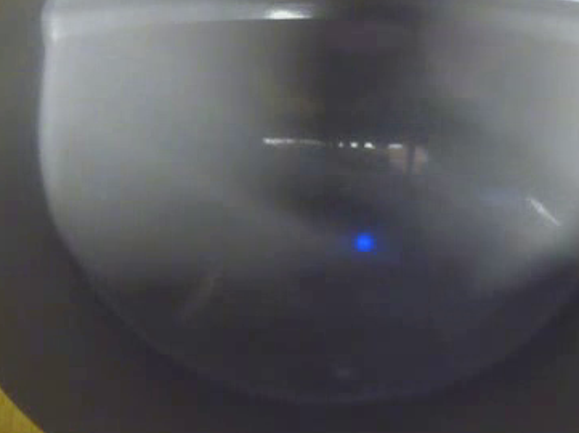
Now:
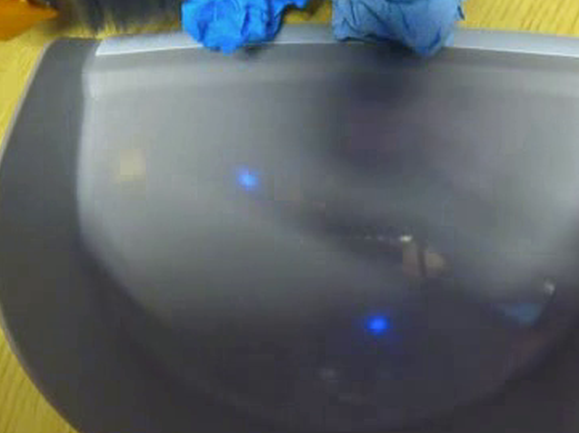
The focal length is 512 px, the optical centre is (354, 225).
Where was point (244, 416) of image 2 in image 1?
[251, 424]
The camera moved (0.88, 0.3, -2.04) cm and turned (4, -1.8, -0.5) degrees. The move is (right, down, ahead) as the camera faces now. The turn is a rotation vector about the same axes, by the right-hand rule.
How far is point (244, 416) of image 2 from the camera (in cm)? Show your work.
In image 1: (251, 424)
Lens distortion: too large to triangulate
Depth ≈ 13.7 cm
